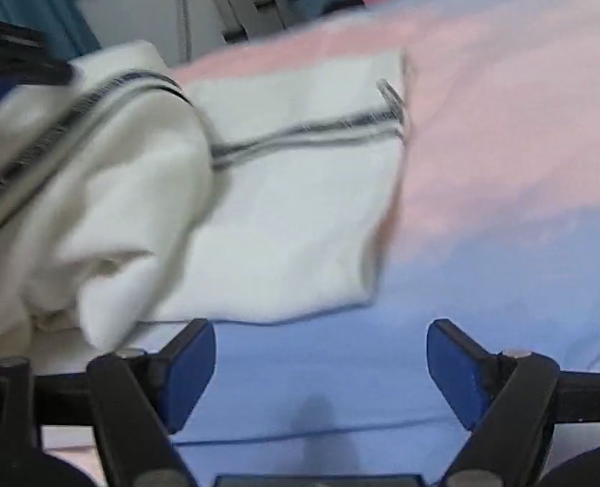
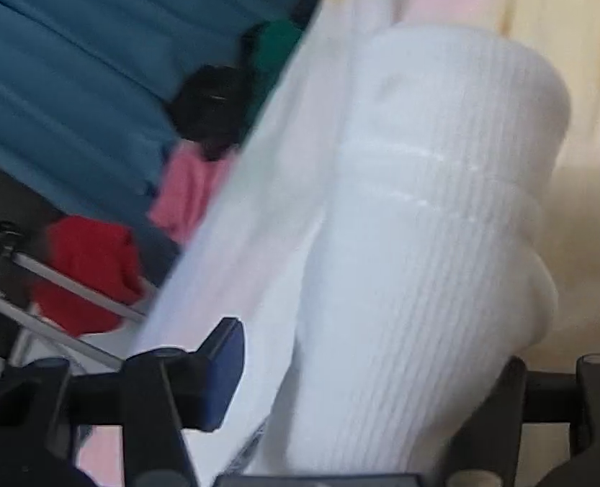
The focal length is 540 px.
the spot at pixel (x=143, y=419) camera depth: 72 mm
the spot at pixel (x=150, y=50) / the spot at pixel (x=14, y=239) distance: 649 mm
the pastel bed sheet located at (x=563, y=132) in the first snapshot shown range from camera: 298 mm
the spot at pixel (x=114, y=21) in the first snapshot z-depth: 1671 mm
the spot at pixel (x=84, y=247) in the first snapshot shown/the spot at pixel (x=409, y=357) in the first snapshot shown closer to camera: the spot at pixel (x=409, y=357) in the first snapshot shown
